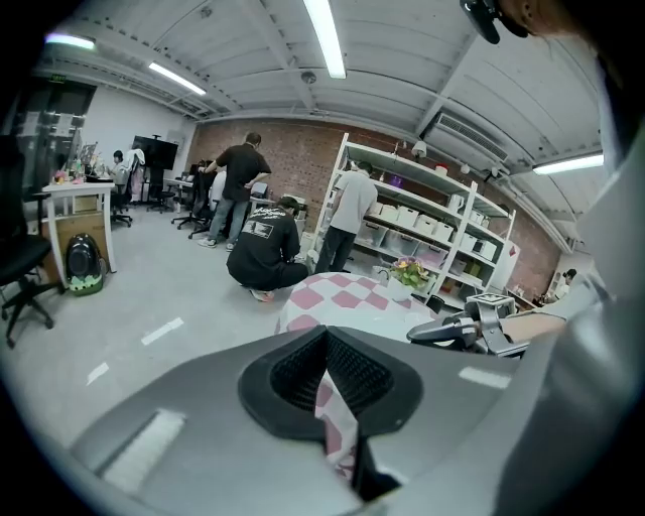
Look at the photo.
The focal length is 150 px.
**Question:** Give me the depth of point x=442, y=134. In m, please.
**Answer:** 1.54 m

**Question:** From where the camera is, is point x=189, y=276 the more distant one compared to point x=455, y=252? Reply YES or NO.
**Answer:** NO

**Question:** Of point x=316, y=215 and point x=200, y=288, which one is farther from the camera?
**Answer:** point x=316, y=215

